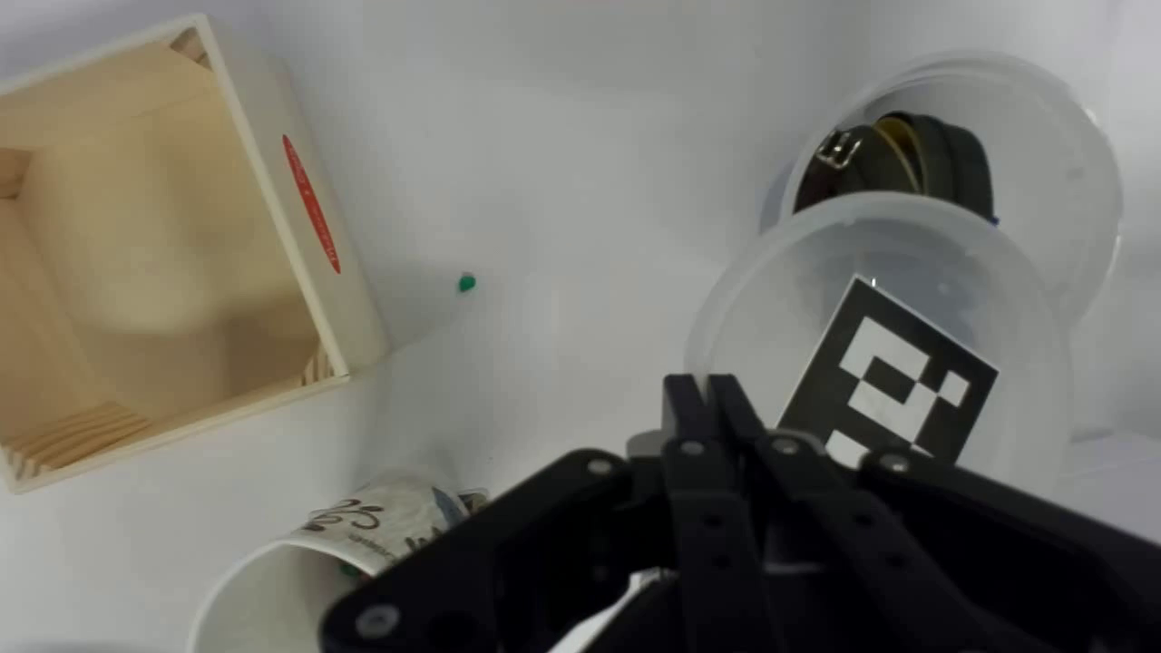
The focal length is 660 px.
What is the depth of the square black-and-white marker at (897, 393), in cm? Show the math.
Real span ≈ 5.1 cm
Edge pixels: (816, 352), (970, 431)
Apparent span = √((970 - 816)² + (431 - 352)²) = 173 px
Depth = focal length × real span / apparent span = 660 × 5.1 / 173 = 19.5 cm
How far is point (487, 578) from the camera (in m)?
0.09
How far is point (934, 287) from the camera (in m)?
0.18
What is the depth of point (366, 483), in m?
0.32
